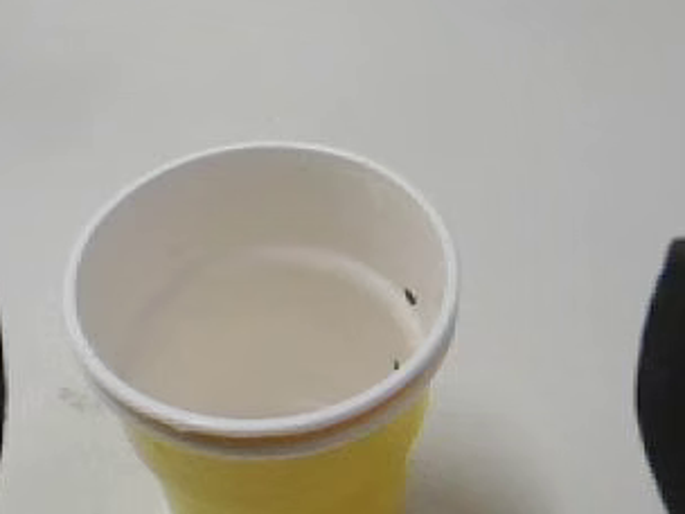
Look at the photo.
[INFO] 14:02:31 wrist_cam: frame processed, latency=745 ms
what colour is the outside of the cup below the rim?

it's yellow.

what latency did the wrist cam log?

745 ms

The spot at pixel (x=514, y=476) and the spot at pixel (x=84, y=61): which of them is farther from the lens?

My answer is the spot at pixel (x=84, y=61).

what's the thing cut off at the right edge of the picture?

a dark gripper finger, it looks like

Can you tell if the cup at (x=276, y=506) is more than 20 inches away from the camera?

no

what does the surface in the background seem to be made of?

it looks like smooth, plain painted or laminate material.

